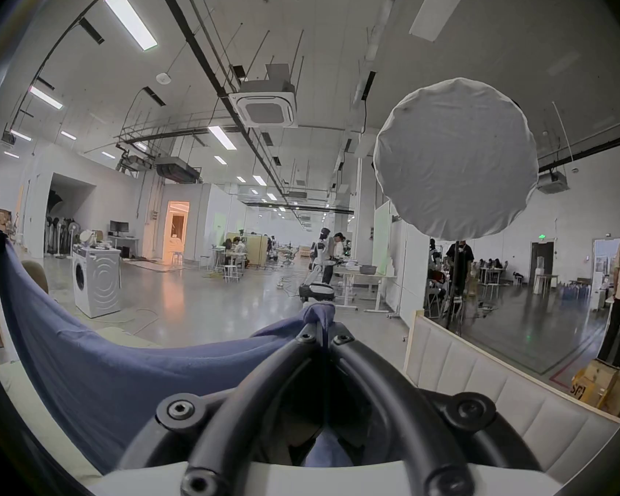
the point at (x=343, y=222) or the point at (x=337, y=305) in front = point at (x=337, y=305)
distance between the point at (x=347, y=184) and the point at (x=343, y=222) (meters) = 1.41
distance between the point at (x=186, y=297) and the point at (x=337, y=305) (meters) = 2.98
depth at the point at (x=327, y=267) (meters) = 4.20
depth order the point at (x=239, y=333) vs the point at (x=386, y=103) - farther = point at (x=386, y=103)
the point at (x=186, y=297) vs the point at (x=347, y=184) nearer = point at (x=186, y=297)
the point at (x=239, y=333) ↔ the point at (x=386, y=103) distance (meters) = 6.01
